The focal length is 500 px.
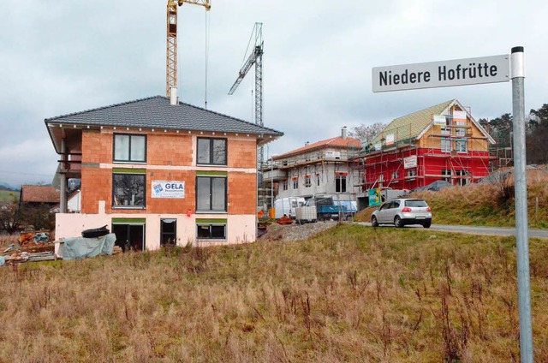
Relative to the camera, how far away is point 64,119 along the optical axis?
92.0 ft

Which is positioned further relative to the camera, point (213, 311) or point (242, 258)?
point (242, 258)

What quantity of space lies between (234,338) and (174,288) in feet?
20.0

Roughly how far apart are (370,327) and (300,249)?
44.9 ft

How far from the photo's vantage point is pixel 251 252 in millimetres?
22016

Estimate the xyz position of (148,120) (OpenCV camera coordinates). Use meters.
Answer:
(-7.41, -3.62, 29.59)

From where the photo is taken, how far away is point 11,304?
12.0 meters

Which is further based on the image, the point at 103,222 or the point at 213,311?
the point at 103,222

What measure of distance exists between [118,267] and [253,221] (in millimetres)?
11892

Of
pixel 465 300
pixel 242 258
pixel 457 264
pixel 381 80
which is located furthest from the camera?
pixel 242 258

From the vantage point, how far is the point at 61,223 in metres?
27.0

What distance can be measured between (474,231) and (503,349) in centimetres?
1680

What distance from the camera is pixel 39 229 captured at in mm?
52750

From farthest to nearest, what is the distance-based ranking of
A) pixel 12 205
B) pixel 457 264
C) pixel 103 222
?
pixel 12 205 → pixel 103 222 → pixel 457 264

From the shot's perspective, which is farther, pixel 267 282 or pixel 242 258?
pixel 242 258

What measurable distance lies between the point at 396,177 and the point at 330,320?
47761 mm

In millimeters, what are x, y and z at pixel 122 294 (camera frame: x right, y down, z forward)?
(-3874, 2886, 12844)

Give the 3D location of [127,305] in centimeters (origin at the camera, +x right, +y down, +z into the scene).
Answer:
(-336, 283, 1145)

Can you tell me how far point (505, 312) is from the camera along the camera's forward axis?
9.70 metres

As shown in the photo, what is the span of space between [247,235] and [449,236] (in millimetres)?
12663

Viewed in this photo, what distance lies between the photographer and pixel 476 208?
107 feet

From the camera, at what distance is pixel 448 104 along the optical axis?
5497 cm

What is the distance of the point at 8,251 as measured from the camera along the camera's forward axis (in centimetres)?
3000
